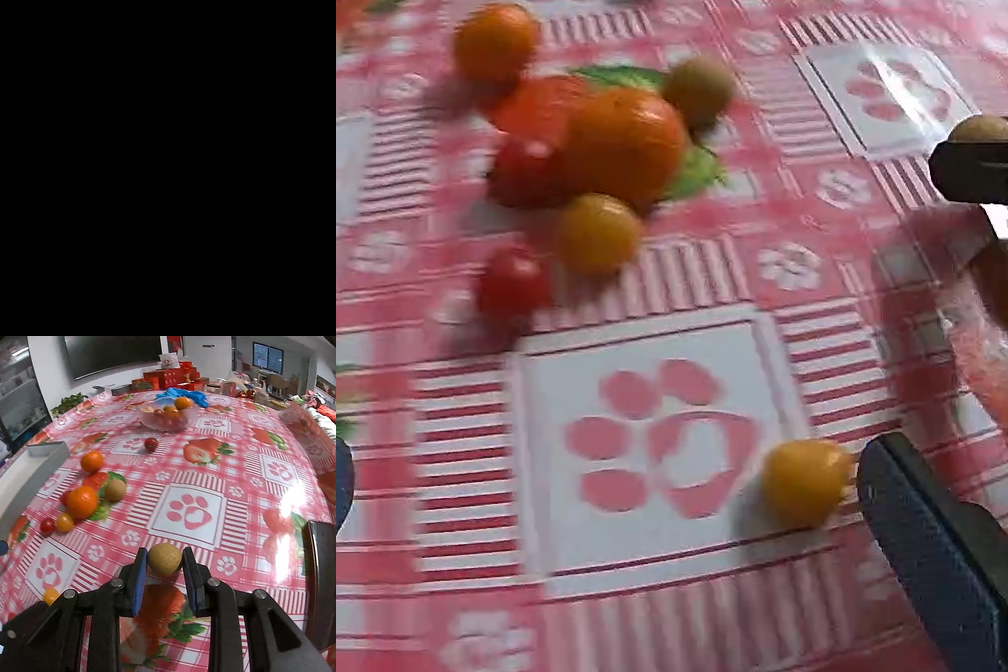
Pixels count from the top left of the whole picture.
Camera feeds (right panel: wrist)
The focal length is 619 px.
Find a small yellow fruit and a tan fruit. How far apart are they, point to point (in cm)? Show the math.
Small yellow fruit: at (805, 481), depth ≈ 12.9 cm
Tan fruit: at (699, 88), depth ≈ 21.2 cm
Difference across the image ≈ 11.2 cm
Depth difference = 21.2 - 12.9 = 8.3 cm
Total distance = √(difference across the image² + depth difference²) = √(11.2² + 8.3²) = 13.9 cm
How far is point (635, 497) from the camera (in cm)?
14.4
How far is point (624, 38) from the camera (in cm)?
26.6
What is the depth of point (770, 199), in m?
0.202
